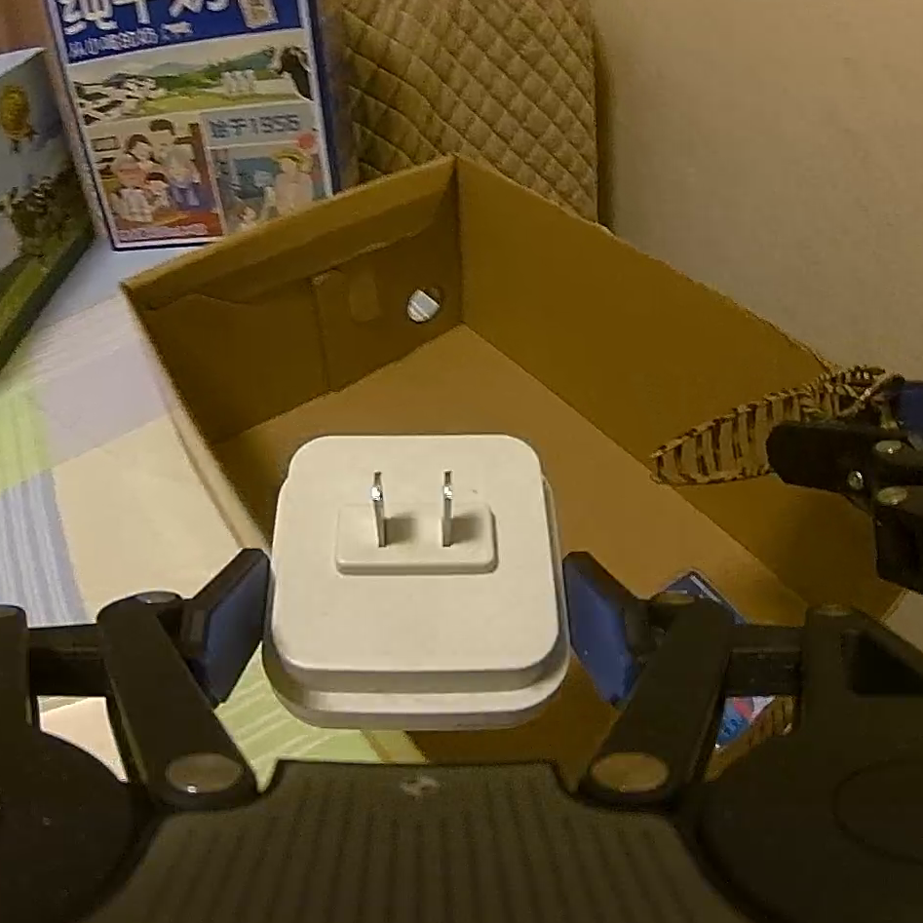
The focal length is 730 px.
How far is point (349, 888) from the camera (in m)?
0.05
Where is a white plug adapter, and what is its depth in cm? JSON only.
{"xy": [413, 549], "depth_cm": 13.4}
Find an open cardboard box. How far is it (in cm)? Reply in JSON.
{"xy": [632, 315], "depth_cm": 35.6}
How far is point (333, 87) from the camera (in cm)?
54.8
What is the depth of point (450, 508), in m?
0.13
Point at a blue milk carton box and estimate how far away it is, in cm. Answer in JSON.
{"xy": [189, 79], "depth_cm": 52.0}
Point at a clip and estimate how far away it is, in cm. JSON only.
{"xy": [769, 417], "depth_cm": 19.6}
